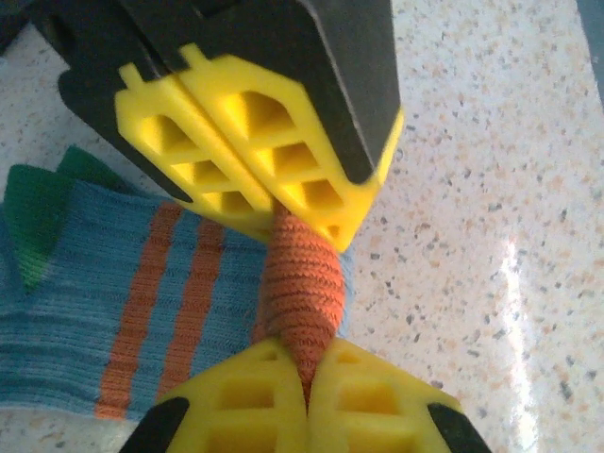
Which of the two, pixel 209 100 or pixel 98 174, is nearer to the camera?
pixel 209 100

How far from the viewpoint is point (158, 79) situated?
0.061m

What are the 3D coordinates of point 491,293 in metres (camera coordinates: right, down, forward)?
(0.065, 0.023, 0.126)

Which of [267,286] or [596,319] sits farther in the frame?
[596,319]

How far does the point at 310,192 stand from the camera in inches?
3.38

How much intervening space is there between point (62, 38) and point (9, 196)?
109mm

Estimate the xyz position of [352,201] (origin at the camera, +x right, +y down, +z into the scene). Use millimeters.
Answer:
(11, -5, 79)

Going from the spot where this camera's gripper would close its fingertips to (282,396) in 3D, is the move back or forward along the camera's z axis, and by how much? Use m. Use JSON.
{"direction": "back", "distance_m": 0.029}

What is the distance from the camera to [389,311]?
12.7 cm

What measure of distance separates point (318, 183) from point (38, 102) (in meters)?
0.188

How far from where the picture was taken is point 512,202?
140 millimetres

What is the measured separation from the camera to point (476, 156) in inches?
5.95

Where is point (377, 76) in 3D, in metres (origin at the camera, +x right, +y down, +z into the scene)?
(0.015, -0.029, 0.071)

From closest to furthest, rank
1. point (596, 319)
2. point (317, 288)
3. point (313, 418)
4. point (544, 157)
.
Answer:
point (313, 418), point (317, 288), point (596, 319), point (544, 157)

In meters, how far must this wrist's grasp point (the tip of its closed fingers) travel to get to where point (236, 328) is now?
0.036

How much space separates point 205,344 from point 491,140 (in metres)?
0.139

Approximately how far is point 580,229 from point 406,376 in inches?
4.18

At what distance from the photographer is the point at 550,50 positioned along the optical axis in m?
0.173

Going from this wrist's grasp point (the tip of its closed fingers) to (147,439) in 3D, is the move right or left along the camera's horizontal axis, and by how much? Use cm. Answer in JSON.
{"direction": "left", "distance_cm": 2.4}

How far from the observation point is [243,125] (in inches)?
2.66

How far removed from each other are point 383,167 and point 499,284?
80 millimetres

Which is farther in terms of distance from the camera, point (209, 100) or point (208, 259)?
point (208, 259)

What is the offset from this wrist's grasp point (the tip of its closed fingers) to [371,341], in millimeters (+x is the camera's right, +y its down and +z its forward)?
(22, 4, 30)

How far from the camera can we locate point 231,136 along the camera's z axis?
6.9 cm

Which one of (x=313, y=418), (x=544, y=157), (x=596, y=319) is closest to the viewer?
(x=313, y=418)

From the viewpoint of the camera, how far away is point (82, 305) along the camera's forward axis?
13.0 cm

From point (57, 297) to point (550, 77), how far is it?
0.225 m
